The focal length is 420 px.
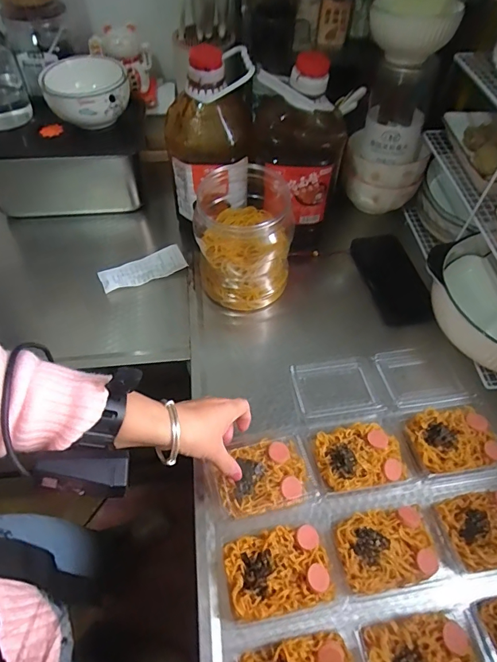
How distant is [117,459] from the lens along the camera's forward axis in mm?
339

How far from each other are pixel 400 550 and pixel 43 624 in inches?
12.69

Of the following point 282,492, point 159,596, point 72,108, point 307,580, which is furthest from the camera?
point 159,596

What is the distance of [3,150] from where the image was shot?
609mm

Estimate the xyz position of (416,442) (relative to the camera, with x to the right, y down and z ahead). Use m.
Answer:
(0.194, 0.128, 0.481)

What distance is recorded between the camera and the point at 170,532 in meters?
1.127

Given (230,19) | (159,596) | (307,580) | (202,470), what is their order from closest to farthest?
1. (307,580)
2. (202,470)
3. (230,19)
4. (159,596)

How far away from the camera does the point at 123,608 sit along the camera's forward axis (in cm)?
104.1

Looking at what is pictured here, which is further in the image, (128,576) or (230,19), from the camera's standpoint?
(128,576)

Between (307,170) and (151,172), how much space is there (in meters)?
0.371

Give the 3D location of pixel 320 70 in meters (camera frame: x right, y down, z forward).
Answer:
(0.088, -0.319, 0.513)

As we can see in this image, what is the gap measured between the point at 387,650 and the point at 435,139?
67.0 centimetres

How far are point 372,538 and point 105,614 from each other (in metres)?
0.920

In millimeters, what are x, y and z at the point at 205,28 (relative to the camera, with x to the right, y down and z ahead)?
(-71, -501, 693)

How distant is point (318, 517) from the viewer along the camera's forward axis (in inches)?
17.96

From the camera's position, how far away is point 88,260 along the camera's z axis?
0.744 meters

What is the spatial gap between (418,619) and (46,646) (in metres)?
0.320

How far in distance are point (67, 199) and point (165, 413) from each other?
0.491m

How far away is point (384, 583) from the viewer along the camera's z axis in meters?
0.401

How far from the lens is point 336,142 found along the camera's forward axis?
0.557 meters

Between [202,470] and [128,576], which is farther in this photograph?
[128,576]

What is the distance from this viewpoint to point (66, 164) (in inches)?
24.62

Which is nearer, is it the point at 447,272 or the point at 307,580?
the point at 307,580
